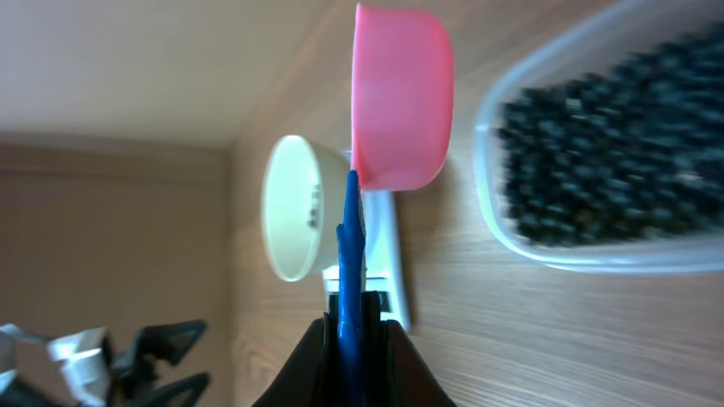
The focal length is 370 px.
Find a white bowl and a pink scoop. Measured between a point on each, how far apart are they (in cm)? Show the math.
White bowl: pixel (637, 23), depth: about 16.6 cm
Pink scoop: pixel (403, 72), depth: about 12.3 cm
Gap in the image plane: about 11.9 cm
Depth gap = 16.6 - 12.3 = 4.3 cm
Distance = sqrt(gap in the image plane^2 + depth gap^2) = sqrt(11.9^2 + 4.3^2) = 12.7 cm
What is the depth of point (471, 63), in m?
0.329
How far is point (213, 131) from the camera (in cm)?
100.9
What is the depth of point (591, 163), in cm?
19.9
